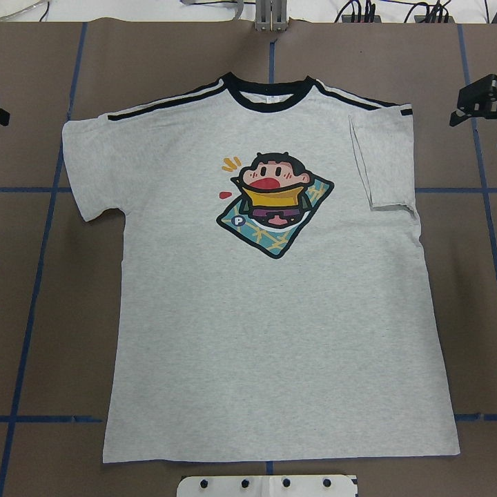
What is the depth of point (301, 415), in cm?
75.8
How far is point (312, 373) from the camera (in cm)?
77.9
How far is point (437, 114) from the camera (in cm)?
96.7
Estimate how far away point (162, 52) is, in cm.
101.6
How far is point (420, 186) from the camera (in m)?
0.903
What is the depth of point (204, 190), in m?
0.896
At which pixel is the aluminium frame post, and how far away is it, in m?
(270, 15), 0.991 m
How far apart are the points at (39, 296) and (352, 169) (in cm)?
60.0
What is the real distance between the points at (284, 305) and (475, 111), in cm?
41.7
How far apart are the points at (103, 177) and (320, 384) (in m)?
0.542
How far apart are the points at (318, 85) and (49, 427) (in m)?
0.781
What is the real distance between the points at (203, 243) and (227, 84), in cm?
34.3
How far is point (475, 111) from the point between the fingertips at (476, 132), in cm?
7.3
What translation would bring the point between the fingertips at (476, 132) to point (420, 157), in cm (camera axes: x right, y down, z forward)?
-3.2, 0.3, 19.2
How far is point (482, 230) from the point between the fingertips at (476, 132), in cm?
20.9
